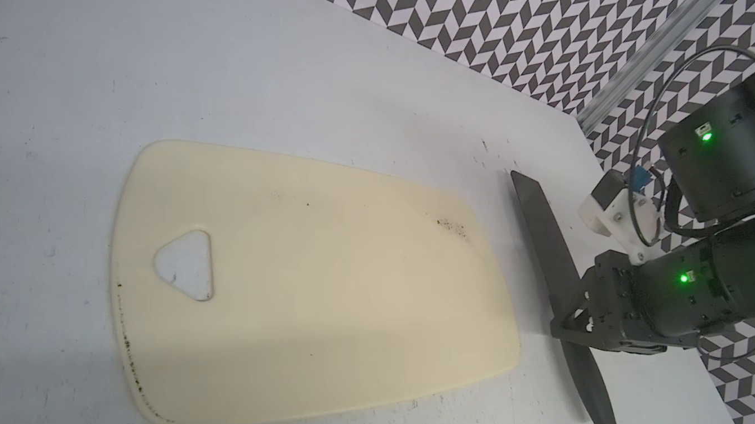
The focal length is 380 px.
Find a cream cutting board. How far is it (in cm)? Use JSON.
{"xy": [357, 311], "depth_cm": 28.7}
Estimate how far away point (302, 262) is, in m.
0.281
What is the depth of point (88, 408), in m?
0.181
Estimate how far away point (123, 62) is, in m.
0.283
